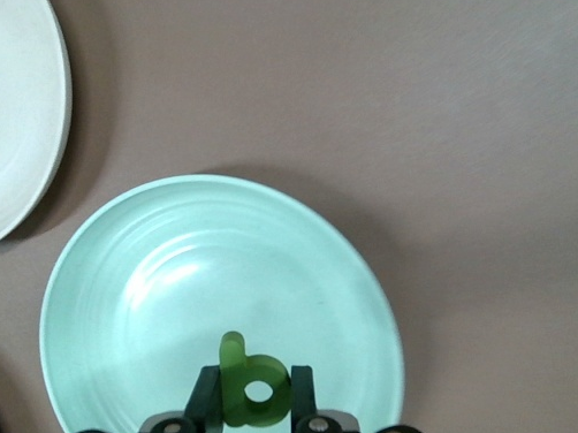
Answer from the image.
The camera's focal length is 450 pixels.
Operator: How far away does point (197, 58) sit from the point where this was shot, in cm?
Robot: Around 24.0 cm.
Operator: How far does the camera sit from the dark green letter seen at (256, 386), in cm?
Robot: Looks like 16.3 cm.
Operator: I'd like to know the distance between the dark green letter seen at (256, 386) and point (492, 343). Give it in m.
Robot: Estimated: 0.133 m.
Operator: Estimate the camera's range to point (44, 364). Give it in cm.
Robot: 24.6 cm.
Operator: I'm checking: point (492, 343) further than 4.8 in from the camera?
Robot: yes
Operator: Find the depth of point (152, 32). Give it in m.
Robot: Around 0.243 m.
